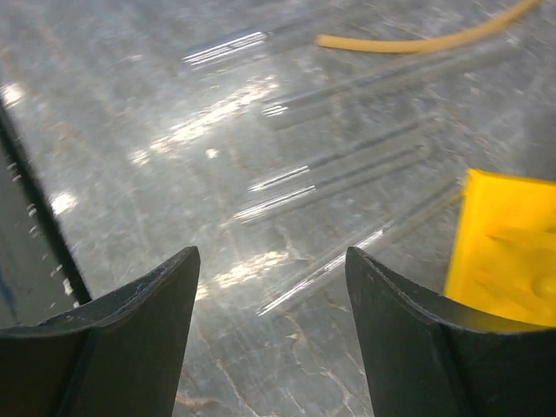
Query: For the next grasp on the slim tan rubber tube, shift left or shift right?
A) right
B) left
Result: A)
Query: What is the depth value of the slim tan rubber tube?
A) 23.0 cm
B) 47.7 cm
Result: A)
